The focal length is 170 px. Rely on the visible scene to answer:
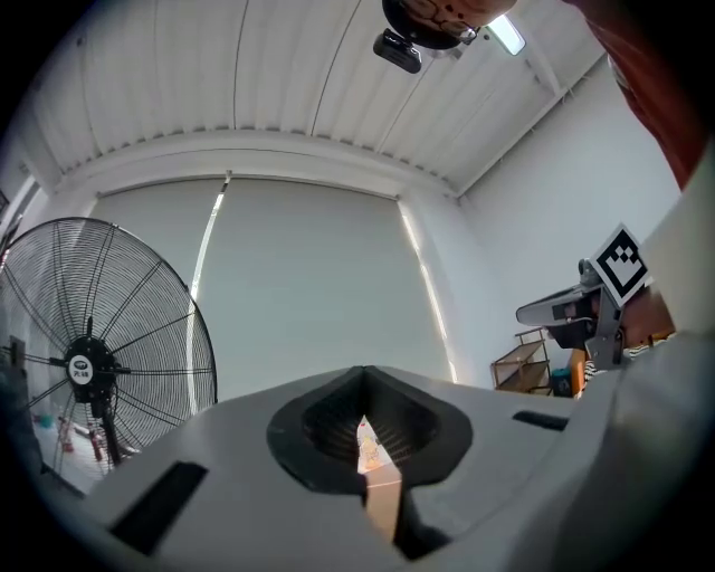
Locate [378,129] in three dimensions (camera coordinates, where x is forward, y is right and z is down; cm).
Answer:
(137.5, 19.7, -156.5)

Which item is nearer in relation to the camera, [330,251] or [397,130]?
[330,251]

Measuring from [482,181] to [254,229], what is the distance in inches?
109.44

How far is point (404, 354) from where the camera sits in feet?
3.700

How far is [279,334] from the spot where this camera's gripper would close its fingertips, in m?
0.938

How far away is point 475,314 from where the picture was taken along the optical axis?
1.301 metres

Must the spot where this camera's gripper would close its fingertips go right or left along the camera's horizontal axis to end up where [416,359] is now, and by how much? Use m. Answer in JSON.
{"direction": "right", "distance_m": 0.413}

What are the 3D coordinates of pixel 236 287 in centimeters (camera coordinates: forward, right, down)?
(89.2, -74.0, 3.6)

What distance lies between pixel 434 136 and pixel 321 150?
1.282 metres

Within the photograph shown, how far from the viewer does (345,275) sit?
47.66 inches

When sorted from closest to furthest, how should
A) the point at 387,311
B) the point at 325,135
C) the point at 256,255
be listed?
the point at 256,255, the point at 387,311, the point at 325,135

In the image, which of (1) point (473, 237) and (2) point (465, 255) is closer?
(2) point (465, 255)

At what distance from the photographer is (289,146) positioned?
123.9 cm

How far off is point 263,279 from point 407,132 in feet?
6.555

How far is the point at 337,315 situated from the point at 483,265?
1761mm

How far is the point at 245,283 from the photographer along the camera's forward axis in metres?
0.922

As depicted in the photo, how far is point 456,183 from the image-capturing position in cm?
206.1

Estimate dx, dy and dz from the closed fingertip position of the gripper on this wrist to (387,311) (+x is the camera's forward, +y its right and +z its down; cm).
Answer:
(110.9, 19.9, 16.3)

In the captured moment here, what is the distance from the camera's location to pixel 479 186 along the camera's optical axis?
6.169ft

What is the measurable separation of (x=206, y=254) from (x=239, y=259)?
0.808ft

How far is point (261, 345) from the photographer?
32.59 inches

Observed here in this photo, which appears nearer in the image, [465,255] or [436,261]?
[436,261]

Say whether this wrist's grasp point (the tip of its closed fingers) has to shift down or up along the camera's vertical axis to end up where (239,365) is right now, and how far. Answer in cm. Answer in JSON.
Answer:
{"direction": "down", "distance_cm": 39.7}

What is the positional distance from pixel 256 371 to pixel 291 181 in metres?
1.575

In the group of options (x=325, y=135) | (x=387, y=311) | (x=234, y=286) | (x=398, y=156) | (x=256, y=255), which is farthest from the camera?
(x=398, y=156)

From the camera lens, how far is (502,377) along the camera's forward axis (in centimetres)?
111.4

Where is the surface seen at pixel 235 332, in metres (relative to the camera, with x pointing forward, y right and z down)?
(0.796, -0.686, 0.282)
